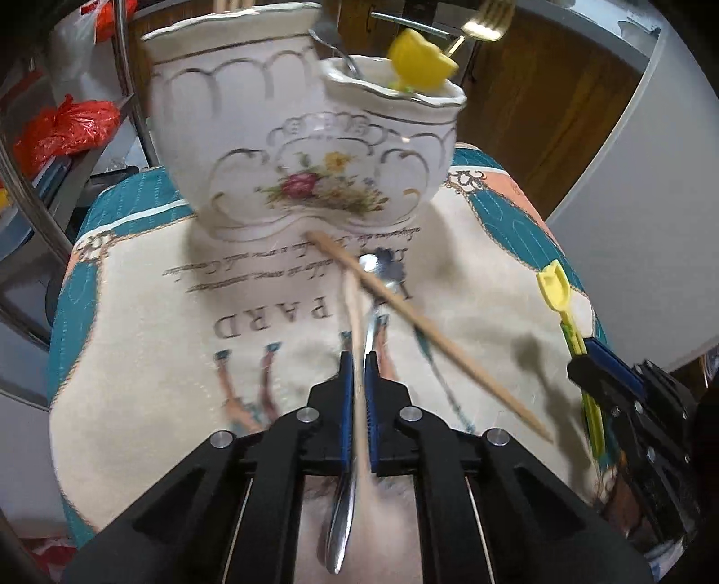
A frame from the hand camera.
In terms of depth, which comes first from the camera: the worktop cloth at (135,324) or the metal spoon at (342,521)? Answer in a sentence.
The nearer to the camera, of the worktop cloth at (135,324) and the metal spoon at (342,521), is the metal spoon.

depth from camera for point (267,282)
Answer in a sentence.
Point (267,282) is at a depth of 0.148 m.

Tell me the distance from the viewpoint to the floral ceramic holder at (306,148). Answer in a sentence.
Relative to the camera, the floral ceramic holder at (306,148) sits at a depth of 0.112 m.

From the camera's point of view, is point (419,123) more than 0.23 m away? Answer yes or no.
no

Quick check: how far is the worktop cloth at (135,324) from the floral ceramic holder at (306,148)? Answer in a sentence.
The real-world distance between the worktop cloth at (135,324) and the floral ceramic holder at (306,148) is approximately 0.134 m.

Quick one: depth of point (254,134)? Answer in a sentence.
The photo places point (254,134) at a depth of 0.094 m.

